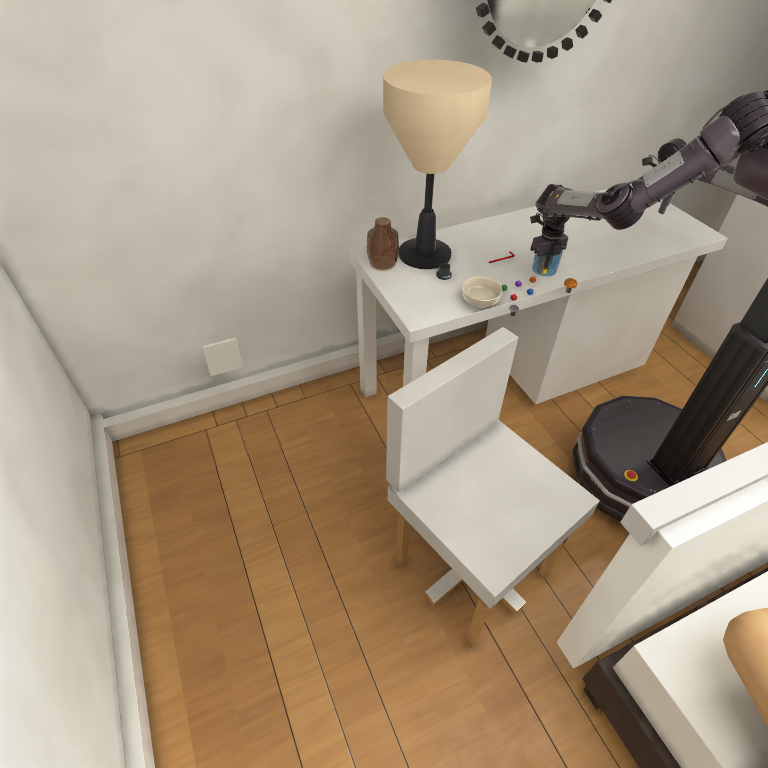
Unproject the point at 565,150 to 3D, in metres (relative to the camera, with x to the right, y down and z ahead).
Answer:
(0.832, -1.071, 2.483)

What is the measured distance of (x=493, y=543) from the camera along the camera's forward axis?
1.519 meters

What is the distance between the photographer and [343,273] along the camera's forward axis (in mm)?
2423

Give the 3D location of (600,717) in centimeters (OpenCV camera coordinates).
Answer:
(66.4, 102.3, 166.2)

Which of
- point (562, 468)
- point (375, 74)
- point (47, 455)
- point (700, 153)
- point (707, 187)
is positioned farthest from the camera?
point (707, 187)

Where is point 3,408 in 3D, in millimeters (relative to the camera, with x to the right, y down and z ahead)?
(-1013, 65, 1441)

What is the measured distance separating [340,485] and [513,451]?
80.0cm

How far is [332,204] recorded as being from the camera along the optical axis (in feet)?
7.124

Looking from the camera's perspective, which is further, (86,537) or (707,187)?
(707,187)

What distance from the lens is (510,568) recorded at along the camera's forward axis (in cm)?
146.9

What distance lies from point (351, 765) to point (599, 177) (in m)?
2.672

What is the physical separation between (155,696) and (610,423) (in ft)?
6.102

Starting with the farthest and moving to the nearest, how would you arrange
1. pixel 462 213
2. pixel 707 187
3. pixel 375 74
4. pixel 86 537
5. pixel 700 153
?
pixel 707 187 > pixel 462 213 > pixel 375 74 > pixel 86 537 > pixel 700 153

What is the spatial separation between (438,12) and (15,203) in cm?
152.6

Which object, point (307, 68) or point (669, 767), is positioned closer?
point (669, 767)

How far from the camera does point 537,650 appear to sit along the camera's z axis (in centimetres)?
179.5

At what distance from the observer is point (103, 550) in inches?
75.80

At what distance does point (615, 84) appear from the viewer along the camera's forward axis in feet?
7.726

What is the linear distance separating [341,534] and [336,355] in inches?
35.68

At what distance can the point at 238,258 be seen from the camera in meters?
2.157

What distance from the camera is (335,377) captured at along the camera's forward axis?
8.756ft

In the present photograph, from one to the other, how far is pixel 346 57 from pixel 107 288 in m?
1.185
